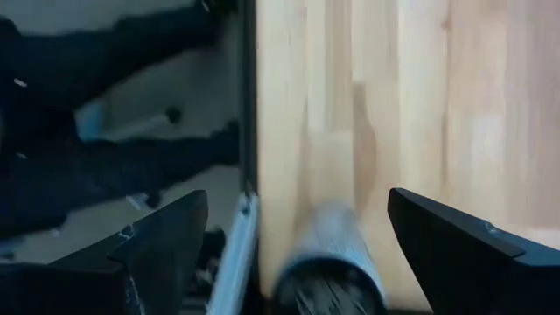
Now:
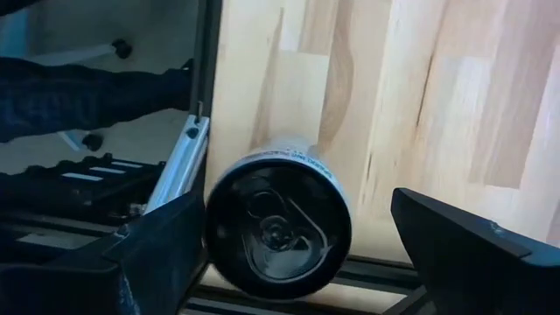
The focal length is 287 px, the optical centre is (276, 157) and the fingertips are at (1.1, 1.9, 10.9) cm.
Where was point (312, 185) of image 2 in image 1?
[354, 277]
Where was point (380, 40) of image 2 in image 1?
[394, 112]
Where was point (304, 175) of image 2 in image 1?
[347, 270]
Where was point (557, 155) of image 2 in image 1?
out of view
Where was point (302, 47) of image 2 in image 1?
[327, 127]
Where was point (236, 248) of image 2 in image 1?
out of view
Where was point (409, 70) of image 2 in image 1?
[426, 134]
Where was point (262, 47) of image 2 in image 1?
[293, 134]
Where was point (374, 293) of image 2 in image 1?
out of view
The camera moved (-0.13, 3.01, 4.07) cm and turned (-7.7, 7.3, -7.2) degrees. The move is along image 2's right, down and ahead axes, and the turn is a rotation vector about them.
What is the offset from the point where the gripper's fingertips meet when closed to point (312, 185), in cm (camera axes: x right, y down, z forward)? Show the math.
Same point in image 1: (354, 277)
Lens distortion: small
Without the rotation = (354, 277) rotated by (7.7, -7.3, 7.2) degrees = (301, 238)
Disparity in y = 238 - 185 = 53 px
Pixels from centre = 238 - 157 = 81 px
Depth = (focal length * move down - pixels from centre * move ahead) / disparity = (287 * 3.01 - 81 * 4.07) / 53 = (863.87 - 329.67) / 53 = 534.2 / 53 = 10.1 cm
Right of the camera = (x - centre x) * depth / focal length = (312 - 276) * 10.1 / 287 = 1.3 cm
Down from the camera = (y - centre y) * depth / focal length = (185 - 157) * 10.1 / 287 = 1.0 cm
From the fingertips = (right, down, depth) - fingertips = (1.3, 1.0, 10.1) - (1.1, 1.9, 10.9) = (0.2, -0.9, -0.8) cm
Between the fingers? maybe
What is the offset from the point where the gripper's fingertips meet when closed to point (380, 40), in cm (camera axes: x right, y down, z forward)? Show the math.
Same point in image 1: (394, 112)
Lens distortion: small
Without the rotation = (394, 112) rotated by (7.7, -7.3, 7.2) degrees = (363, 87)
Disparity in y = 87 - 40 = 47 px
Pixels from centre = 87 - 157 = -70 px
Depth = (focal length * move down - pixels from centre * move ahead) / disparity = (287 * 3.01 - (-70) * 4.07) / 47 = (863.87 - (-284.9)) / 47 = 1148.77 / 47 = 24.4 cm
Right of the camera = (x - centre x) * depth / focal length = (380 - 276) * 24.4 / 287 = 8.8 cm
Down from the camera = (y - centre y) * depth / focal length = (40 - 157) * 24.4 / 287 = -9.9 cm
From the fingertips = (right, down, depth) - fingertips = (8.8, -9.9, 24.4) - (1.1, 1.9, 10.9) = (7.7, -11.8, 13.5) cm
Between the fingers? no
